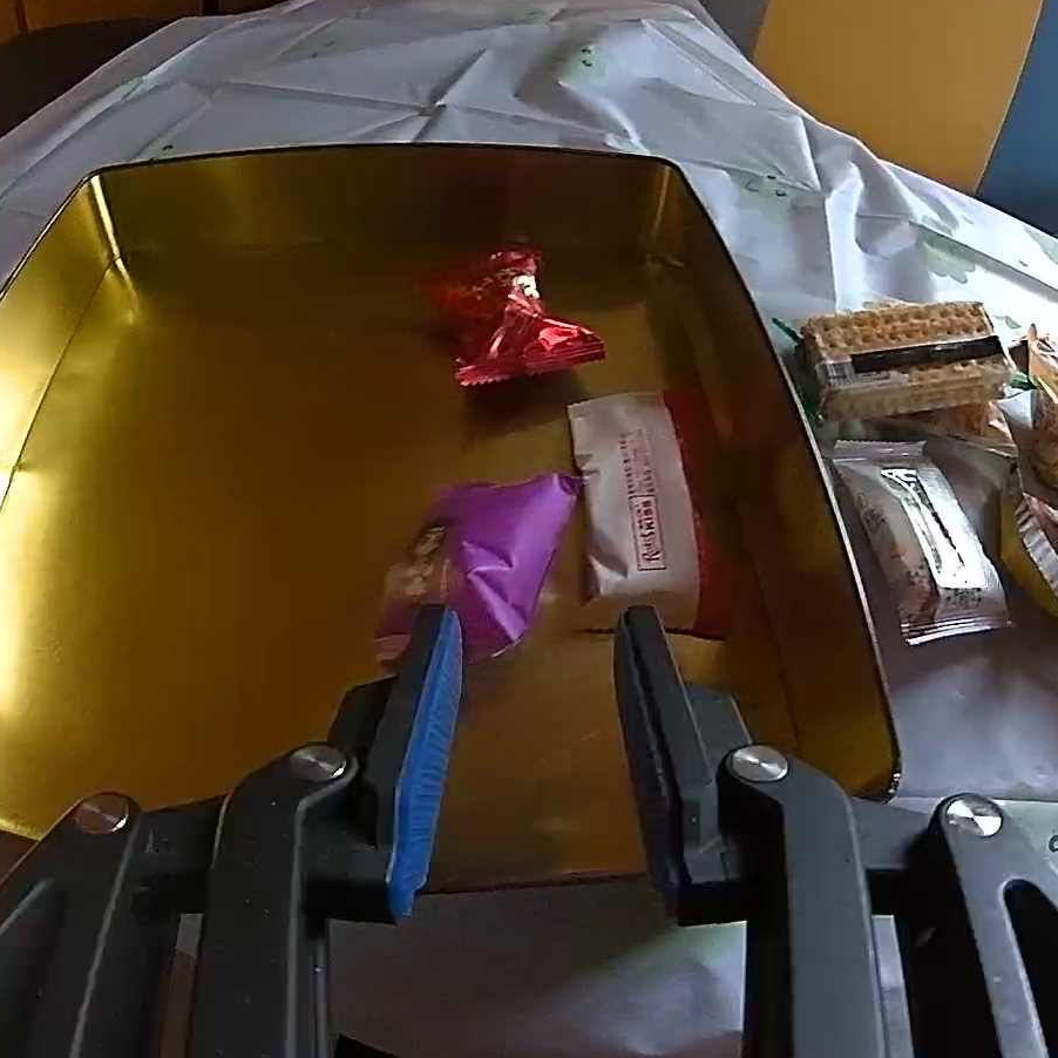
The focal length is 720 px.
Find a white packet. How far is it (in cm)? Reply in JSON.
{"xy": [631, 511], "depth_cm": 21.5}
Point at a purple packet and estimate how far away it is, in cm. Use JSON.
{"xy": [501, 553], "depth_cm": 17.8}
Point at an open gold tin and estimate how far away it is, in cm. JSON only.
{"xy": [199, 495], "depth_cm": 22.9}
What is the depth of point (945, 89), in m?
0.800
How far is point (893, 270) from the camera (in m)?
0.363
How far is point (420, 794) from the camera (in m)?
0.079
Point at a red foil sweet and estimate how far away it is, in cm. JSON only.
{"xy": [510, 317], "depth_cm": 24.9}
